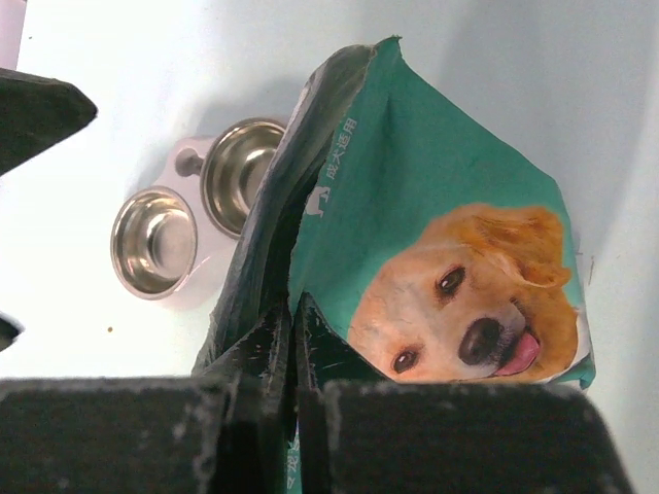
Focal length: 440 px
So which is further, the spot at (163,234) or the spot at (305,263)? The spot at (163,234)
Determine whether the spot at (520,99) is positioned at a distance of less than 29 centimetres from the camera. No
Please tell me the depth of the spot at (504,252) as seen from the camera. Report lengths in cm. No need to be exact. 19 centimetres
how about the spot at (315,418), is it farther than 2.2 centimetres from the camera Yes
